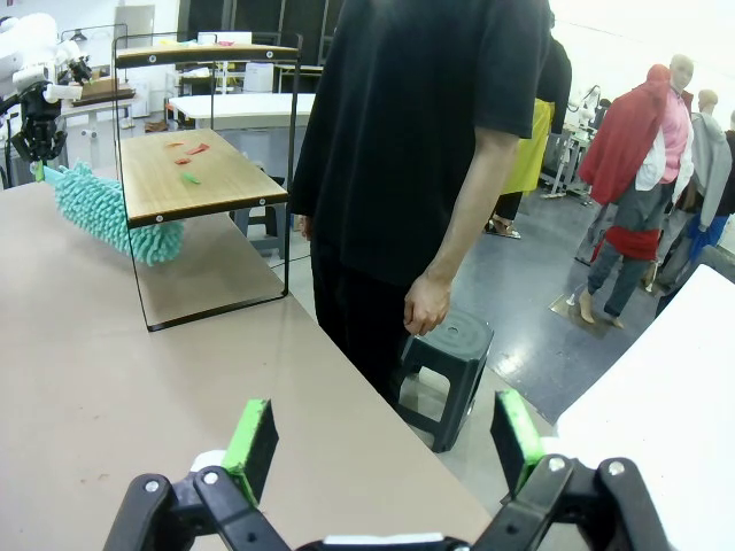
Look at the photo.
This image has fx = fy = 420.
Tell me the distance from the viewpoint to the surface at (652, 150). 67.1 inches.
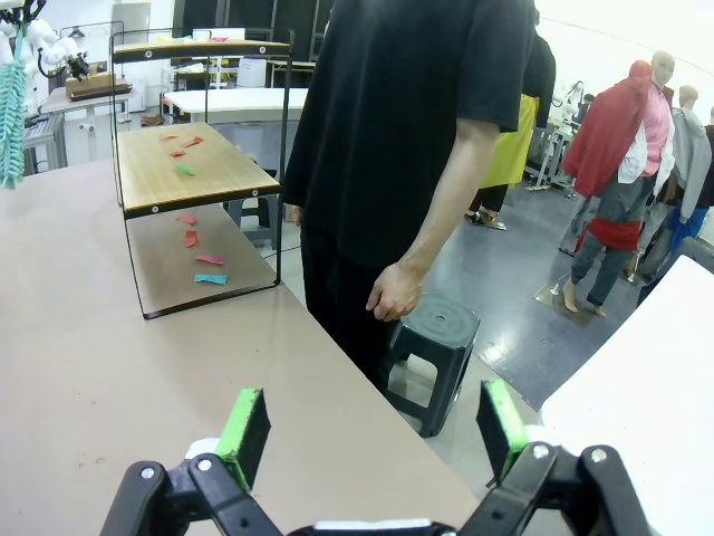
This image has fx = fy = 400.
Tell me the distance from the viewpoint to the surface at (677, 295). 31.7 inches.
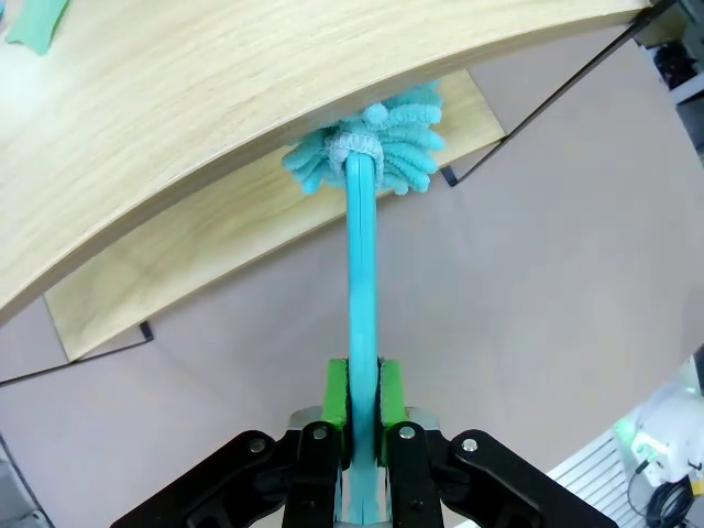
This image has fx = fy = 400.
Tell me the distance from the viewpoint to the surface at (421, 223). 17.3 inches.
